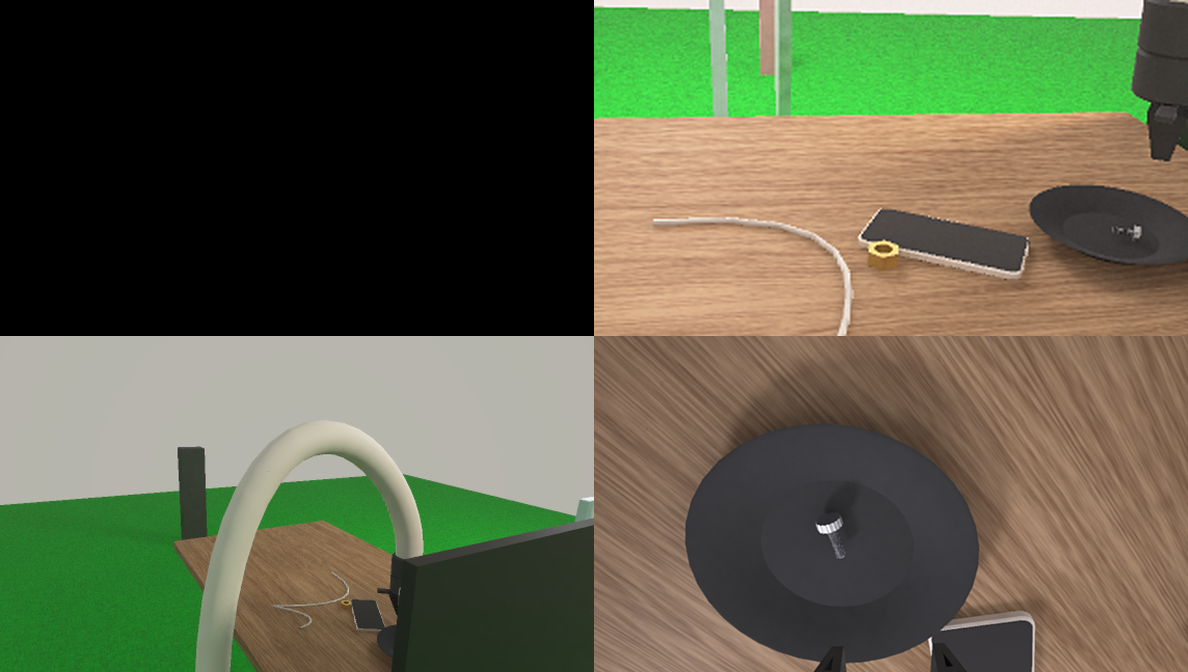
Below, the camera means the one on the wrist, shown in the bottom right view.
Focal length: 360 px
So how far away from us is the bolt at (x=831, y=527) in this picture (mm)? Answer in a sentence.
From the lens, the bolt at (x=831, y=527) is about 195 mm away.
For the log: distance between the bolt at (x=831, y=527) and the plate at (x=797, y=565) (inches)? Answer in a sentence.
The distance of the bolt at (x=831, y=527) from the plate at (x=797, y=565) is about 1.8 in.
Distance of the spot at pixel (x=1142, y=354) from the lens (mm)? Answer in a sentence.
The camera is separated from the spot at pixel (x=1142, y=354) by 172 mm.
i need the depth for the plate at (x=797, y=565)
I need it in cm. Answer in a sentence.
The plate at (x=797, y=565) appears at a camera distance of 22.4 cm.
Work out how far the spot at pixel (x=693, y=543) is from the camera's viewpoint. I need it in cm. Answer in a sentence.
Looking through the camera, the spot at pixel (x=693, y=543) is about 19.7 cm away.
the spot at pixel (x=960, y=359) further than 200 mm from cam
no
